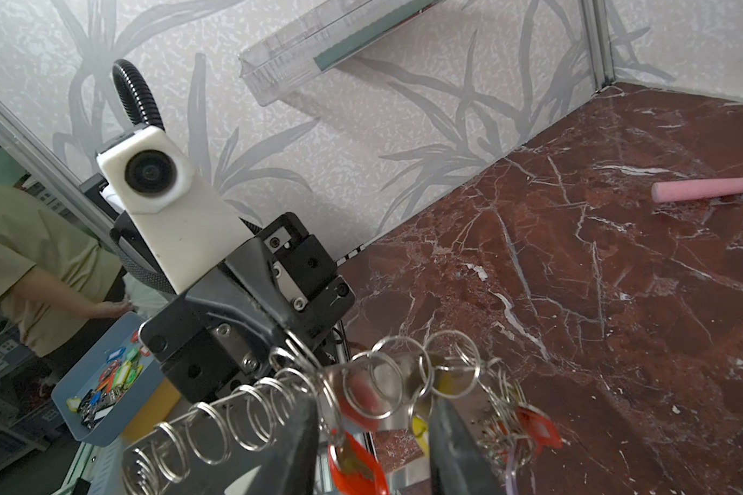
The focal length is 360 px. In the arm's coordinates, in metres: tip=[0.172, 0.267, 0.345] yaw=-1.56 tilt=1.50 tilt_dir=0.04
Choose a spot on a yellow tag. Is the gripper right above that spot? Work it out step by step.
Yellow tag: pixel (418, 426)
Going straight down, the gripper lands: below the image
Offset right in the image ≈ 0.002 m
Offset up in the image ≈ 0.014 m
Image right, in the arm's axes = (cos(yaw), sin(yaw)) = (cos(-1.56), sin(-1.56)) = (0.011, -1.000)
Image up, in the arm's axes = (-sin(yaw), cos(yaw)) = (1.000, 0.011)
Move = offset right * image right + offset up * image up = 0.002 * (0.011, -1.000) + 0.014 * (1.000, 0.011) = (0.014, -0.002) m
Target = tip + move = (0.172, 0.267) + (0.014, -0.002) = (0.186, 0.265) m
Distance to move = sqrt(0.014^2 + (-0.002)^2) = 0.014 m
Lined up (within 0.02 m)? 0.014 < 0.02, so yes
